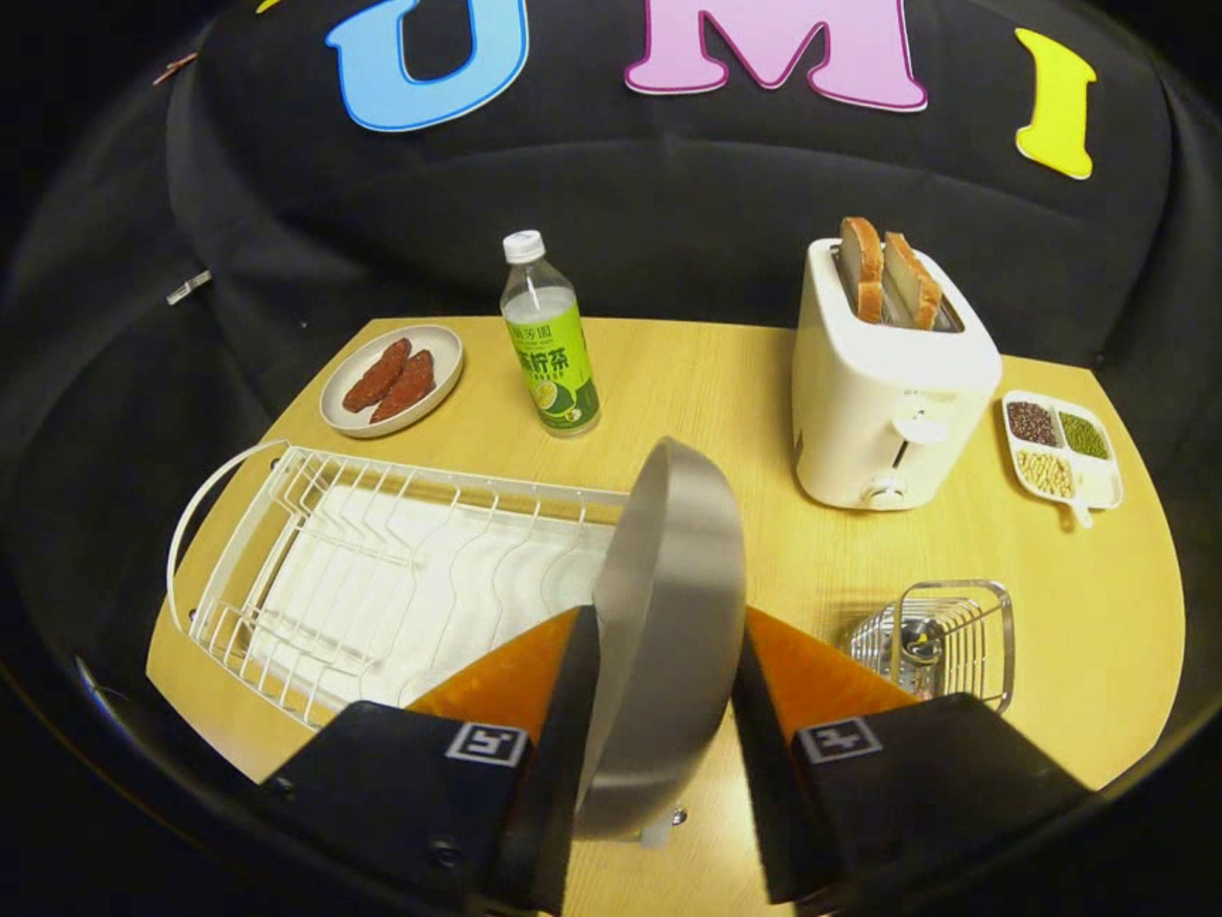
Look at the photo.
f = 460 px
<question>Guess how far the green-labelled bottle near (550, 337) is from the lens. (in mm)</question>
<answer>It's 336 mm away.</answer>
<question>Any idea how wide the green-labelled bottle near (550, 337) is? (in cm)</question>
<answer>5.7 cm or so.</answer>
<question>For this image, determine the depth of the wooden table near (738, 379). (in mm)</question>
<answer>About 479 mm.</answer>
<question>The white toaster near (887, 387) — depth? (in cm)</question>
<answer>The depth is 24.5 cm.</answer>
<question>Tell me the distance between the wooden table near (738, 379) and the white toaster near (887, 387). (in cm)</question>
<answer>Somewhere around 24.1 cm.</answer>
